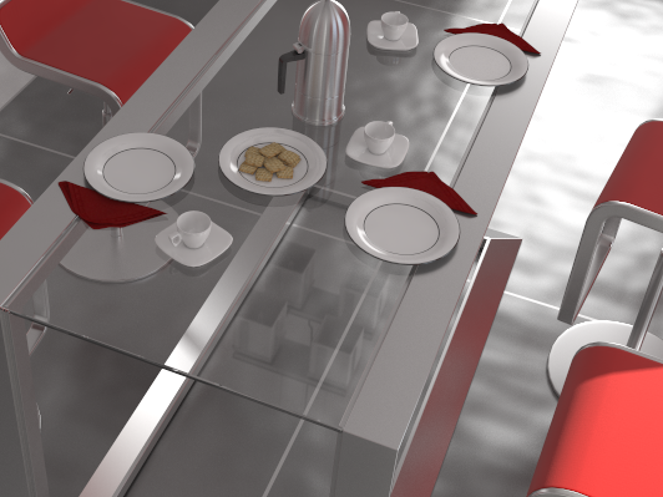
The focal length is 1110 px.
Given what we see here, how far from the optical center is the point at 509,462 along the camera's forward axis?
2.95 meters

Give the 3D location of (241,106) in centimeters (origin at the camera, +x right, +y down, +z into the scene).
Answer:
(-19, -30, 233)

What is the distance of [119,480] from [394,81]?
1196 mm

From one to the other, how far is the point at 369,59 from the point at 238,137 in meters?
0.44

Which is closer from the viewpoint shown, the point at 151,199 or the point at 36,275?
the point at 36,275

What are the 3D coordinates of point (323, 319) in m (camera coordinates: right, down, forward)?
(-0.01, 0.12, 1.90)

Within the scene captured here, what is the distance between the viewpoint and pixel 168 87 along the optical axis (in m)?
2.35

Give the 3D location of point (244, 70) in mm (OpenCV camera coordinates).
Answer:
(-192, -395, 2426)

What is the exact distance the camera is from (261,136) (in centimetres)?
224

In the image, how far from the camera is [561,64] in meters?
4.37

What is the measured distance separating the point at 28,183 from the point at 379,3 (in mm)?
1501

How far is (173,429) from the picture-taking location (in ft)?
9.64

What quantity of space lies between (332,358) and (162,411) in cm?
119

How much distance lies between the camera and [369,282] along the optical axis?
77.7 inches

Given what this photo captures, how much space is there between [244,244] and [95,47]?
1136 mm

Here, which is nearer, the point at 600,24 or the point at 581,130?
the point at 581,130

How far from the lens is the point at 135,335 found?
1.84 m

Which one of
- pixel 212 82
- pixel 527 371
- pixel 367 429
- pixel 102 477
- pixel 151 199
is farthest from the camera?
pixel 527 371

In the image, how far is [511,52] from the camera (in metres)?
2.54

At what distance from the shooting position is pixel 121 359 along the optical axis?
310 centimetres

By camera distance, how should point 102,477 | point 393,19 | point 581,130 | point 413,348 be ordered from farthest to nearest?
point 581,130, point 102,477, point 393,19, point 413,348

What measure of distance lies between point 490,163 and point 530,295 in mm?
1238

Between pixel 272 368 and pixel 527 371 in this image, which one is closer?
pixel 272 368
